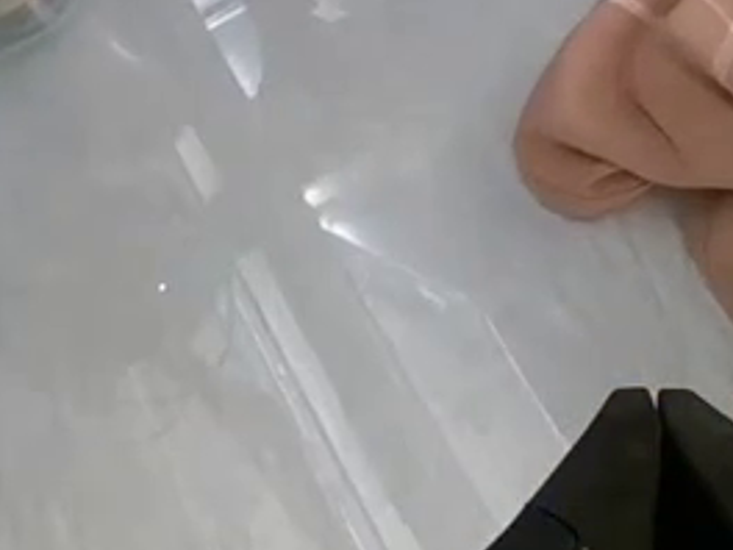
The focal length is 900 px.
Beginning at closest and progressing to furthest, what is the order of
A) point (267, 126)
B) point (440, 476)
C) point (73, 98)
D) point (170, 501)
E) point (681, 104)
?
point (681, 104), point (440, 476), point (170, 501), point (267, 126), point (73, 98)

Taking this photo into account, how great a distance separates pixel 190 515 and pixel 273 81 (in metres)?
0.19

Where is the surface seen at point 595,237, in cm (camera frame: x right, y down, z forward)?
(9.4, -1.5, 36.1)

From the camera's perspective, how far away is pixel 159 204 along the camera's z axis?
42.6 cm

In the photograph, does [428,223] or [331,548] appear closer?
[331,548]

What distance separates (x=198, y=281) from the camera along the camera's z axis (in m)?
0.41

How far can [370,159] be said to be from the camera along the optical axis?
0.41 m

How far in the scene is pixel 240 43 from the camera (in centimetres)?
44.9

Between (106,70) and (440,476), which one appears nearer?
(440,476)

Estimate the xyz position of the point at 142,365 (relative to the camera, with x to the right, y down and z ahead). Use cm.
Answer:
(-8.7, 3.7, 39.8)

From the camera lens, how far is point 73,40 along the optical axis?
1.561 ft

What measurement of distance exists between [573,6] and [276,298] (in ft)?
0.61

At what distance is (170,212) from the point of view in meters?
0.42

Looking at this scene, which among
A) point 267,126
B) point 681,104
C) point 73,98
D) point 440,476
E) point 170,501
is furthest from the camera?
point 73,98

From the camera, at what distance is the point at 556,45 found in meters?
0.40

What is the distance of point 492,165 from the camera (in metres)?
0.39

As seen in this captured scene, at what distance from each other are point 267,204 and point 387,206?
5.3 cm

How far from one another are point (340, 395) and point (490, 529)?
0.263 ft

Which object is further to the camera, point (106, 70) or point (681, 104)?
point (106, 70)

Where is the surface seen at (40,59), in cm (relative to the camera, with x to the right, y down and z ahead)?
(-15.0, -10.3, 47.6)

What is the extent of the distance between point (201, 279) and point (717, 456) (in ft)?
1.12

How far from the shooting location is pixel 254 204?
41.3cm

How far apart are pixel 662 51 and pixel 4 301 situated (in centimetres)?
29.5
